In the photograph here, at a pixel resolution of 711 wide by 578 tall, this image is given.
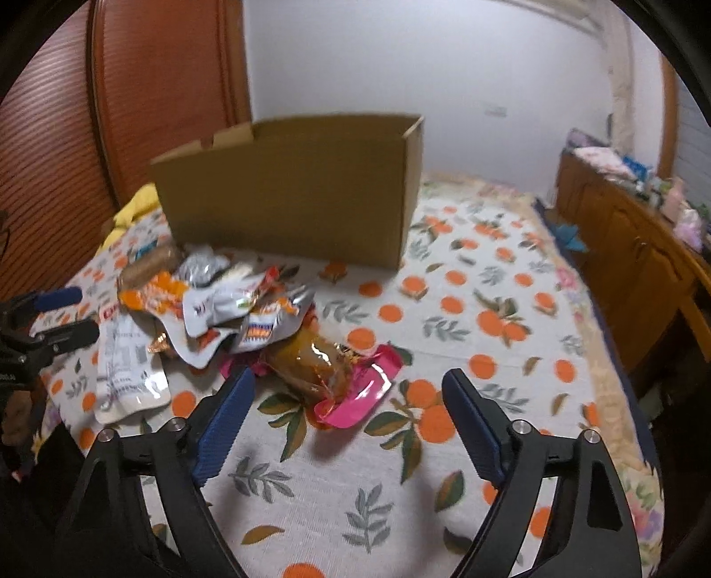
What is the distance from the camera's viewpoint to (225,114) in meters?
1.023

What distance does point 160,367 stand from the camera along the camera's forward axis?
165mm

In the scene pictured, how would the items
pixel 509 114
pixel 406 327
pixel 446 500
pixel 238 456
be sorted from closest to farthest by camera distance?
pixel 446 500 < pixel 238 456 < pixel 406 327 < pixel 509 114

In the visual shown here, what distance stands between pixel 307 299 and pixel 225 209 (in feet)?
0.512

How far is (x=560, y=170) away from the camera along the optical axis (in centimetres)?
145.6

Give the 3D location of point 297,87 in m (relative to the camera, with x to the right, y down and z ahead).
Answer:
(-0.408, -1.649, 1.694)

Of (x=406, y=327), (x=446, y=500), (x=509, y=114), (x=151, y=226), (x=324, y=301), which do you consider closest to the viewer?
(x=446, y=500)

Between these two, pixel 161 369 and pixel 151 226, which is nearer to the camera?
pixel 161 369

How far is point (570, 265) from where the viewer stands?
0.715 metres

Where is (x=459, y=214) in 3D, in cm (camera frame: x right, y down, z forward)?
(15.2, -10.9, 34.2)

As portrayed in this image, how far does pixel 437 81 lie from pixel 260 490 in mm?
2191

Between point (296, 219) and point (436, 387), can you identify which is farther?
point (296, 219)

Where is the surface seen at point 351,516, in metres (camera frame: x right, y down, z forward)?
(0.002, 0.113, 0.106)

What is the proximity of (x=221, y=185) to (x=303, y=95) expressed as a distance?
2.114 meters

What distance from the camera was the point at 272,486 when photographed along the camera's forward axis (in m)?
0.118

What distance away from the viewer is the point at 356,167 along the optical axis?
193mm

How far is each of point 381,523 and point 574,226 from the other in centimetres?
199.8

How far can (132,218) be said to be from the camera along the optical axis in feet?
1.877

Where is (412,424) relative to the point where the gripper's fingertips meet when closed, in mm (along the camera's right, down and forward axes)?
(36, 39, 15)

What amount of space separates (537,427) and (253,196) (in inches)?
11.70

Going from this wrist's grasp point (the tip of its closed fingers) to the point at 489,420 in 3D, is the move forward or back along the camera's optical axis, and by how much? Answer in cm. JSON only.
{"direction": "back", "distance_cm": 5.7}

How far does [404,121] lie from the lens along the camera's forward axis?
342 millimetres

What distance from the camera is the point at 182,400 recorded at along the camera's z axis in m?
0.156

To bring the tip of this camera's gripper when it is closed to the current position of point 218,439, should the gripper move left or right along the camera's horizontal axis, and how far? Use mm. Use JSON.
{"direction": "left", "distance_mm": 43}

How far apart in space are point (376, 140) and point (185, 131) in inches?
44.08

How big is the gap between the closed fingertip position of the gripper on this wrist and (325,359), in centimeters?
2.1

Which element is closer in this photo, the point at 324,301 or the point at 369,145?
the point at 369,145
